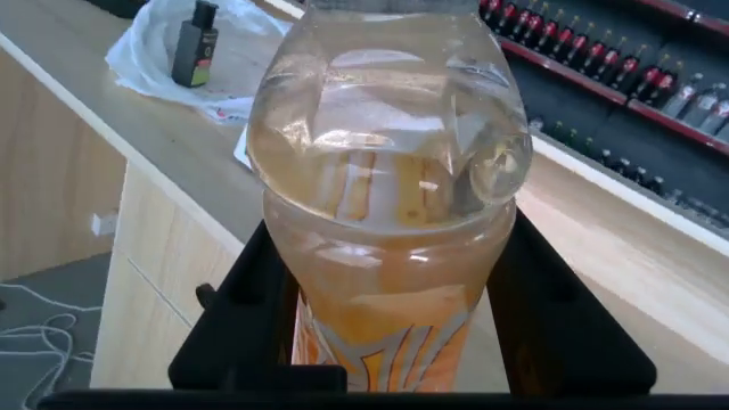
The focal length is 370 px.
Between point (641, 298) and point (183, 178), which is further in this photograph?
point (641, 298)

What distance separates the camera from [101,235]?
139.7 cm

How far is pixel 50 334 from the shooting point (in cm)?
113.8

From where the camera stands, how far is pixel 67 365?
1.09 metres

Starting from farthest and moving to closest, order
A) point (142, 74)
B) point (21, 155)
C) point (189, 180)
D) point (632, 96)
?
point (632, 96)
point (21, 155)
point (142, 74)
point (189, 180)

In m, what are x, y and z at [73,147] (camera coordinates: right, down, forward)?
(-0.892, -0.181, 1.141)

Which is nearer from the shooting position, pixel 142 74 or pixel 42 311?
pixel 142 74

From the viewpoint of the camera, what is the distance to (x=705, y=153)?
1.69 meters

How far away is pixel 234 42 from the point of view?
2.499 feet

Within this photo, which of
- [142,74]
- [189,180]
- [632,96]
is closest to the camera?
[189,180]

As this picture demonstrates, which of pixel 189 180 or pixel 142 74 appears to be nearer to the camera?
pixel 189 180

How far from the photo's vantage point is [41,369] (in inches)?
41.61

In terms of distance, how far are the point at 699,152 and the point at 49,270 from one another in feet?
8.88

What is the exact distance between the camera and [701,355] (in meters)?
0.61

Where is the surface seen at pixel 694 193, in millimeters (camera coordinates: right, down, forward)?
(1540, -63, 1731)

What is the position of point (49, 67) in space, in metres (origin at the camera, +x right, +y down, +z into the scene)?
(-0.410, -0.181, 0.485)

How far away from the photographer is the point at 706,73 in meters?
1.57

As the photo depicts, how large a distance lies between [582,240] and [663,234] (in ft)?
0.38

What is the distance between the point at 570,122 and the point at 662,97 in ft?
1.25

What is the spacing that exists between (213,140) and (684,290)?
0.78m

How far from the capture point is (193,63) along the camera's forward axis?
631mm

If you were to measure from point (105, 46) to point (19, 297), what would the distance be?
1.05 m

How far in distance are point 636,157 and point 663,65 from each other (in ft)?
1.41
